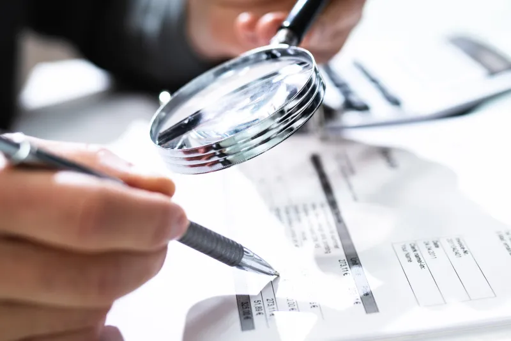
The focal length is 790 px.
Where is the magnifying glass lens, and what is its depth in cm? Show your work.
Position in the image: (237, 101)
Edges: (160, 142), (312, 64)
Apparent size = sqrt((312 - 160)**2 + (142 - 64)**2) = 171 px
Real size ~ 7.6 cm
Distance from the camera = focal length * real size / apparent size = 790 * 7.6 / 171 = 35.1 cm
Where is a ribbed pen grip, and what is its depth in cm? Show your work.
Position in the image: (213, 244)
Edges: (186, 232), (241, 258)
Apparent size = sqrt((241 - 186)**2 + (258 - 232)**2) = 61 px
Real size ~ 2.3 cm
Distance from the camera = focal length * real size / apparent size = 790 * 2.3 / 61 = 29.8 cm
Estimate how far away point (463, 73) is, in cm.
44.8
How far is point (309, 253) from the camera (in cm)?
33.2
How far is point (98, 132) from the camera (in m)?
0.471
